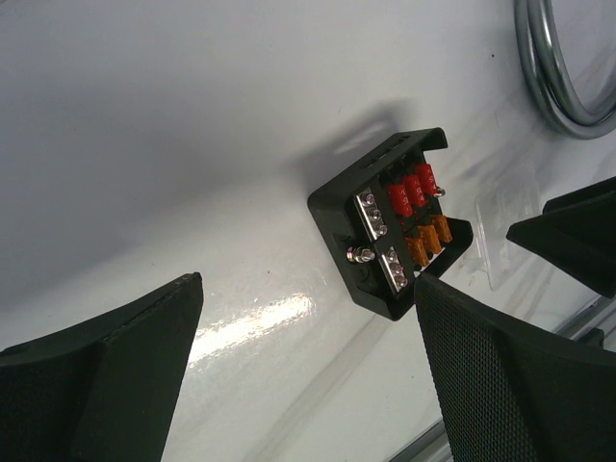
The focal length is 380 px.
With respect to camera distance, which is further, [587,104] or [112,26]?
[587,104]

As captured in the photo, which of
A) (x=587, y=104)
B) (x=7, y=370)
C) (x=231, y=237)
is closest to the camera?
(x=7, y=370)

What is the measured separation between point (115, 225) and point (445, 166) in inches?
8.79

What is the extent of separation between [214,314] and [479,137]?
0.793 ft

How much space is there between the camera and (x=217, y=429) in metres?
0.20

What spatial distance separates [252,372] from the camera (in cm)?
21.2

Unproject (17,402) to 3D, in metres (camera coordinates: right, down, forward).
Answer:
(-0.049, 0.029, 0.063)

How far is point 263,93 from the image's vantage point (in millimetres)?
192

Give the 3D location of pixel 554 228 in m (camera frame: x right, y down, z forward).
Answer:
(0.174, -0.003, 0.265)

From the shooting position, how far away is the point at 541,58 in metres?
0.30

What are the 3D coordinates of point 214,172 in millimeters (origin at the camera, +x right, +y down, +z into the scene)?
(-46, -29, 184)

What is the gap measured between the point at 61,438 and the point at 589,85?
19.97 inches

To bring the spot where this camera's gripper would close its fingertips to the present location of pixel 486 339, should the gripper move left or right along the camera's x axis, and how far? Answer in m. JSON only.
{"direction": "right", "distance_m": 0.045}

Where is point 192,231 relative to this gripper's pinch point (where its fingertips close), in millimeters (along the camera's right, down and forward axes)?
(-50, -18, 33)

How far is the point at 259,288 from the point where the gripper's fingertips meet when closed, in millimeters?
62

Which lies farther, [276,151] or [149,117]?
[276,151]

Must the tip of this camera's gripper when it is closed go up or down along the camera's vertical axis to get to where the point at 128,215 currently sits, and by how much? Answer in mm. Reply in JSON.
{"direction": "up", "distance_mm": 26}

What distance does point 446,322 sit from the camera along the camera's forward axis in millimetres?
110

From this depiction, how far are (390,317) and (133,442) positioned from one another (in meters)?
0.15

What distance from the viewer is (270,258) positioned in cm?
20.8

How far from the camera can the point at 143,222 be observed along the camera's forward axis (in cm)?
17.0

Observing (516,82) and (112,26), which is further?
(516,82)

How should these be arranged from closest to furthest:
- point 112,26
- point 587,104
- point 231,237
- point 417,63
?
point 112,26 < point 231,237 < point 417,63 < point 587,104

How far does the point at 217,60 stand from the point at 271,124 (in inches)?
1.58

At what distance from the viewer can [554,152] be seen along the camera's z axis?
1.205 ft

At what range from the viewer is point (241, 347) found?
20.6 centimetres

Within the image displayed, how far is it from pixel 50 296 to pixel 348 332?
0.17 metres
